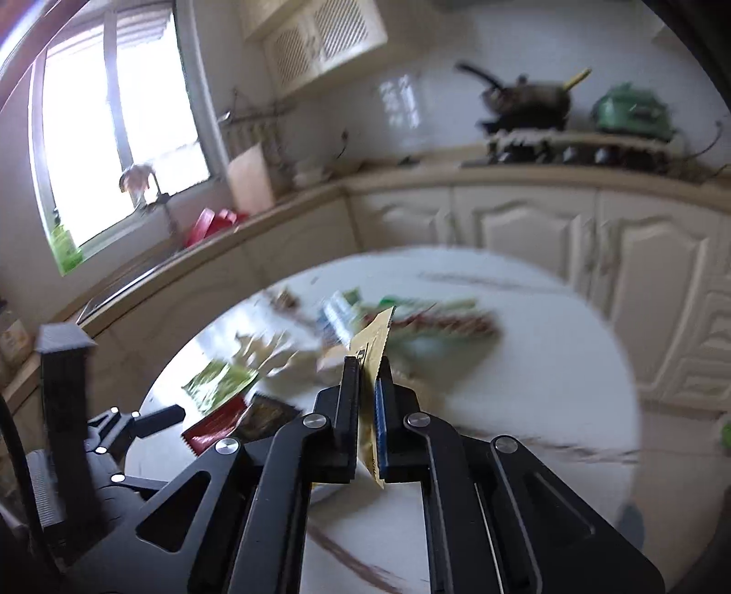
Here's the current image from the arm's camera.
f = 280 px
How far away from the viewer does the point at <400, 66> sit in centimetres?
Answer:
100.4 cm
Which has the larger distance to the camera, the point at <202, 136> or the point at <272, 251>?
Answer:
the point at <202, 136>
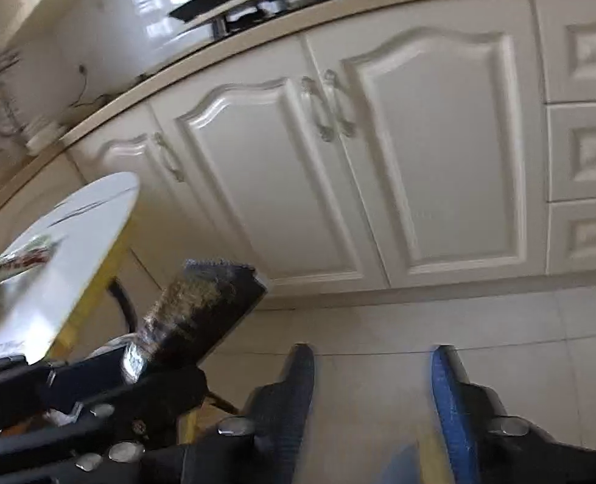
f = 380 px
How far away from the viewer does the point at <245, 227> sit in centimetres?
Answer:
92.9 cm
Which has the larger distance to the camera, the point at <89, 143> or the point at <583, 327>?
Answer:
the point at <89, 143>
